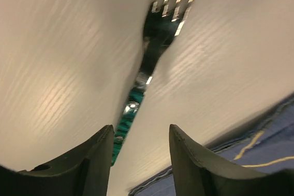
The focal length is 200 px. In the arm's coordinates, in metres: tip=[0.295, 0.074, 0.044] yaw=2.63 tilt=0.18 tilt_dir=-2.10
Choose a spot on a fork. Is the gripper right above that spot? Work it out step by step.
Fork: pixel (132, 109)
Where the gripper would land: (140, 110)
Error right in the image ≈ -0.007 m
Error up in the image ≈ 0.002 m
Image right, in the arm's axes = (cos(yaw), sin(yaw)) = (cos(2.63), sin(2.63)) = (-0.872, 0.490)
Image up, in the arm's axes = (-sin(yaw), cos(yaw)) = (-0.490, -0.872)
Move = error right × image right + error up × image up = -0.007 × (-0.872, 0.490) + 0.002 × (-0.490, -0.872) = (0.005, -0.005) m
Goal = tip + move = (0.295, 0.074) + (0.005, -0.005) = (0.300, 0.069) m
Distance to move = √(0.005² + (-0.005)²) = 0.007 m
Lined up (within 0.02 m)? 0.007 < 0.02, so yes
